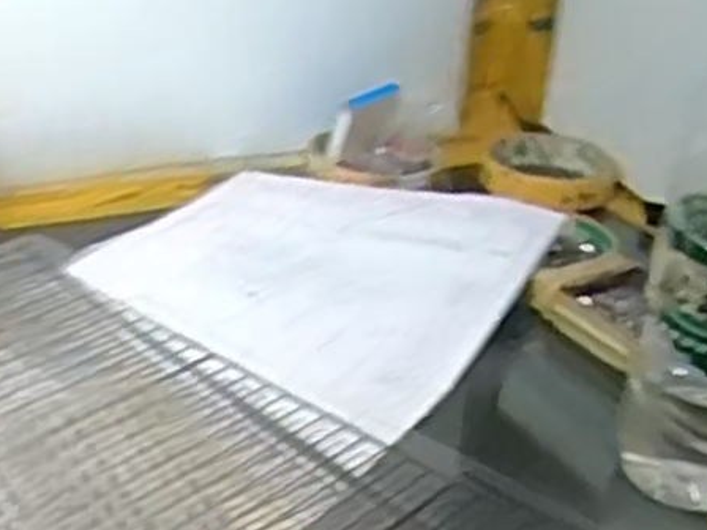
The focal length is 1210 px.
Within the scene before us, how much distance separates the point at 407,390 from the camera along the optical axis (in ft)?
1.780

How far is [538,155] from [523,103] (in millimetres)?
57

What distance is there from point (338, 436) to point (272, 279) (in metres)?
0.153

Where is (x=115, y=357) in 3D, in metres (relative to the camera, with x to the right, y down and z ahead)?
(-0.106, 0.042, 0.551)

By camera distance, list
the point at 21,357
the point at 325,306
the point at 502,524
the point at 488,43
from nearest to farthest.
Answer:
1. the point at 502,524
2. the point at 21,357
3. the point at 325,306
4. the point at 488,43

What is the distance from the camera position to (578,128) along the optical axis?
832mm

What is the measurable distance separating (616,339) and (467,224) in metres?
0.118

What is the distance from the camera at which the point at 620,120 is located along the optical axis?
77.6 centimetres

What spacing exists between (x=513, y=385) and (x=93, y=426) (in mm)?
529

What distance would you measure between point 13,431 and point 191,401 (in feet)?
0.238

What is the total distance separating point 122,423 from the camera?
19.79 inches

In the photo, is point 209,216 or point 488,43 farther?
point 488,43

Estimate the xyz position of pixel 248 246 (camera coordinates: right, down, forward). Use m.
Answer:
(-0.057, -0.010, 0.670)

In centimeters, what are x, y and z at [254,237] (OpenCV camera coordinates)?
(-5.4, -1.5, 67.8)

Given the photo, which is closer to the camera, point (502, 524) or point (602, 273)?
point (502, 524)

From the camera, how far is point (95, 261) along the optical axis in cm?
63.7

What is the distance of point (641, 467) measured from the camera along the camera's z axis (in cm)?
49.8

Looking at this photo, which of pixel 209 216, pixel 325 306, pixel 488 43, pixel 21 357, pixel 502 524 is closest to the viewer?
pixel 502 524

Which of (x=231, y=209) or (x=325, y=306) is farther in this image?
(x=231, y=209)

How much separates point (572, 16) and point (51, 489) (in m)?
0.521

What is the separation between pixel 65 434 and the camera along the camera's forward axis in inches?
19.41

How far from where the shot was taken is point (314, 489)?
47.0 centimetres

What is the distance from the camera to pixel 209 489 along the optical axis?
1.537 ft
